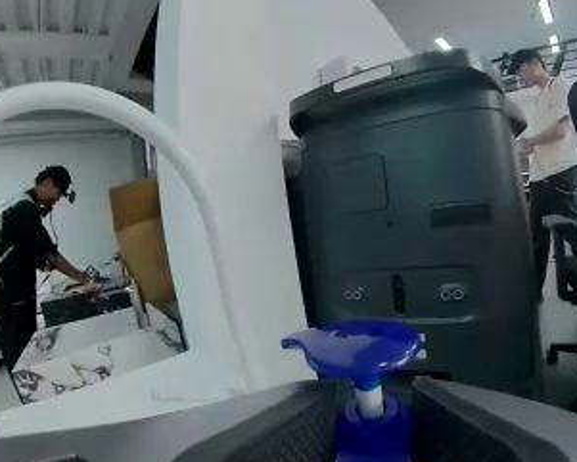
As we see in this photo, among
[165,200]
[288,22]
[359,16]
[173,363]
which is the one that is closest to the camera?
[173,363]

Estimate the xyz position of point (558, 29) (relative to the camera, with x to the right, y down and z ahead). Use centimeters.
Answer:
(447.3, -375.4, 303.1)

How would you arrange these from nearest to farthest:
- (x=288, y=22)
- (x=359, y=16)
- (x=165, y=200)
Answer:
(x=165, y=200), (x=288, y=22), (x=359, y=16)

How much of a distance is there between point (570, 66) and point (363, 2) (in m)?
4.232

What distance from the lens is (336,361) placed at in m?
0.091

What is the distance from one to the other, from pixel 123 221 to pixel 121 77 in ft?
6.318

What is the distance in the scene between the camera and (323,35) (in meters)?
1.998

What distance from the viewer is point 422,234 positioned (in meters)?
0.531

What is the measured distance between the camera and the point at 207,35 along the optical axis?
0.592 metres

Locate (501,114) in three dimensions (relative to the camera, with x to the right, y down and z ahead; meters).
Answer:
(0.416, -0.247, 0.456)

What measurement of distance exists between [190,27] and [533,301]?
946mm

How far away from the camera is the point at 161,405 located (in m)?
0.431

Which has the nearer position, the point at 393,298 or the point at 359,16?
the point at 393,298

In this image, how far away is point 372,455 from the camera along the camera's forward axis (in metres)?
0.088

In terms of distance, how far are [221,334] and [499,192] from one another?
0.626m

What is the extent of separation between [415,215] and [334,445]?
1.687 ft

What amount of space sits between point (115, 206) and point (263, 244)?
1.155 meters

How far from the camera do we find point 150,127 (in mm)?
167

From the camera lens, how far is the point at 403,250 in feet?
1.836

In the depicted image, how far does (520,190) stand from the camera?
0.454m

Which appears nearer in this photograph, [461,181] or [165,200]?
[461,181]

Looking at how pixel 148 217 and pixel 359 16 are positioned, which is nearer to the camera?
pixel 148 217

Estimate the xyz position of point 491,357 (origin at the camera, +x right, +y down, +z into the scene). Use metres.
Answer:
(0.401, 0.267, 0.463)
